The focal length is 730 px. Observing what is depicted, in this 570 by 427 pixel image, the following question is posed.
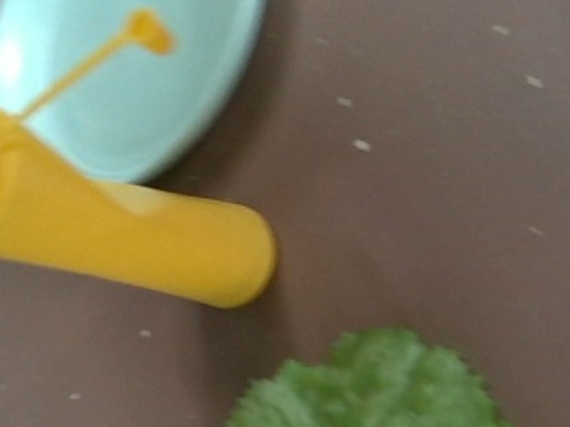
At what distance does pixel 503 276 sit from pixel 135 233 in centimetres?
13.1

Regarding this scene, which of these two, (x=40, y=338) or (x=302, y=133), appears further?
(x=40, y=338)

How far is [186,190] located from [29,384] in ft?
0.498

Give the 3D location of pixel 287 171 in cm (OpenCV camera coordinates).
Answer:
(0.1, -1.8, 32.7)

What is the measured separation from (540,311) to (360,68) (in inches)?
5.05

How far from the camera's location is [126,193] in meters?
0.250

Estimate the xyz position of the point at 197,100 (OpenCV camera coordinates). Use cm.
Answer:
(-4.2, -5.3, 35.6)

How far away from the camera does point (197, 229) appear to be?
275 millimetres

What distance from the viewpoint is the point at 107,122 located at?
0.398m

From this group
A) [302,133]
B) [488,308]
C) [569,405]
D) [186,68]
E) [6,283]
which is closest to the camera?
[569,405]

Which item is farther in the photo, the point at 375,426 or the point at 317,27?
the point at 317,27

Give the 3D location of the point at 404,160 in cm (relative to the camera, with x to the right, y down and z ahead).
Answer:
(4.7, -2.1, 29.4)

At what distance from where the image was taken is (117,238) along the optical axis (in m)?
0.248

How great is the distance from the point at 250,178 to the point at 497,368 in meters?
0.143

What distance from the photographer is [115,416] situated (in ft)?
1.171

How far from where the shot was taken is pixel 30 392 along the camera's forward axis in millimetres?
399

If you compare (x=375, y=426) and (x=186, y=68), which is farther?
(x=186, y=68)

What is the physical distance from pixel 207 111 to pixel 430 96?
98 mm

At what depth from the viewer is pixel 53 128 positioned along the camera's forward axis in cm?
41.8

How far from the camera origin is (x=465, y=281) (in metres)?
0.268

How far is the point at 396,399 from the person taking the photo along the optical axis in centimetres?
26.3

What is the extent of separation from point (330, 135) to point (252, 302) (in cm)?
8.0

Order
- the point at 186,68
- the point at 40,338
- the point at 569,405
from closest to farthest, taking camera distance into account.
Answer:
the point at 569,405 → the point at 186,68 → the point at 40,338
